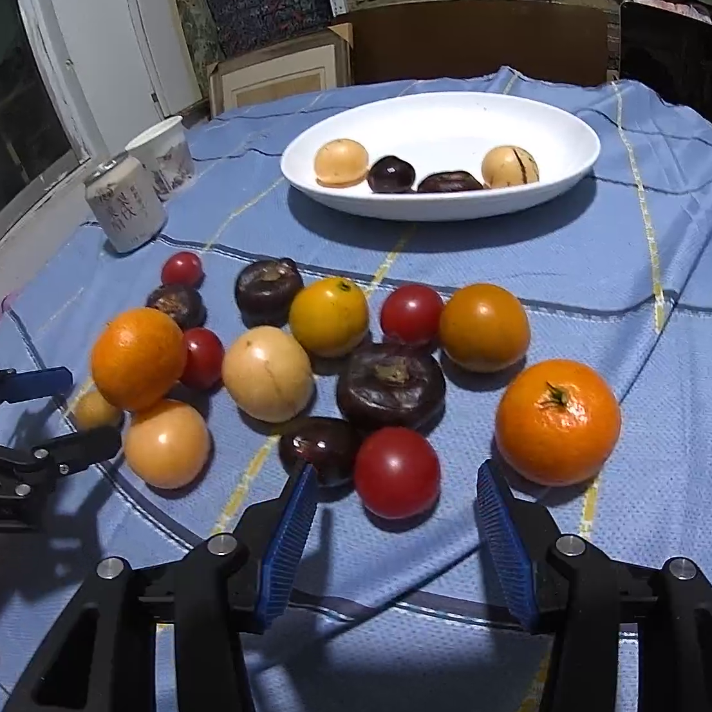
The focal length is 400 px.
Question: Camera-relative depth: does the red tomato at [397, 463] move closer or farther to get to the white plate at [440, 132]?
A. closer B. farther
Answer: B

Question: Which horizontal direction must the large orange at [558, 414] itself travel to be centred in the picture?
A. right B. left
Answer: B

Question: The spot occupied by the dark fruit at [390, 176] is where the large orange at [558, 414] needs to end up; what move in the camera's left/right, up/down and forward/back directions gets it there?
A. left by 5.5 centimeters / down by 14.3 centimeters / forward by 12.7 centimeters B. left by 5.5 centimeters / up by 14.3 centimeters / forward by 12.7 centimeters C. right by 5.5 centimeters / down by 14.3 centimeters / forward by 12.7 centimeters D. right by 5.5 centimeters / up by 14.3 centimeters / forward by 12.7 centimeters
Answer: B

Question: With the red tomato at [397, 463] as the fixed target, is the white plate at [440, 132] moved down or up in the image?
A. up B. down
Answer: B

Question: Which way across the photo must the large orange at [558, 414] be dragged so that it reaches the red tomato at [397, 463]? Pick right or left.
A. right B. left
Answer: B

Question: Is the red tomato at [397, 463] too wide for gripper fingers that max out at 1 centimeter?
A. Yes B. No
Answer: A

